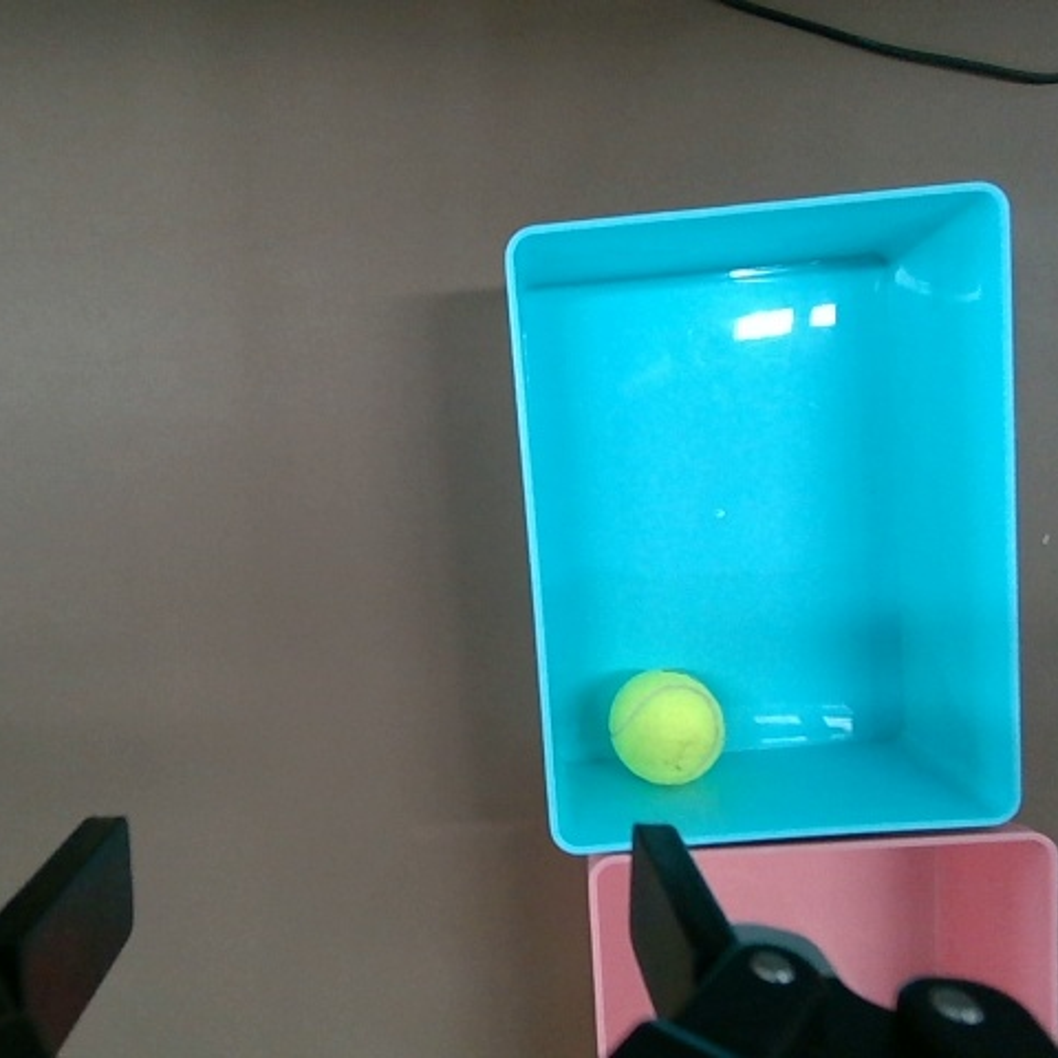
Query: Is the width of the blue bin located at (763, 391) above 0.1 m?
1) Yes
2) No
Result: 1)
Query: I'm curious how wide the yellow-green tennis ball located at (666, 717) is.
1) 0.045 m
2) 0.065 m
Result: 2)
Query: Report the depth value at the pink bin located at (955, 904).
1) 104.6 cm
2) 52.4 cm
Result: 2)
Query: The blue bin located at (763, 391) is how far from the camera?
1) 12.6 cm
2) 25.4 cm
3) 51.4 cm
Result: 3)
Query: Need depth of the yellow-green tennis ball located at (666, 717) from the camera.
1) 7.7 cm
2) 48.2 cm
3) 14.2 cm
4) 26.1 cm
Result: 2)
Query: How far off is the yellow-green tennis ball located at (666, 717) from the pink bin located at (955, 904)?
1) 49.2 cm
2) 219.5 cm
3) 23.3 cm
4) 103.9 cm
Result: 3)
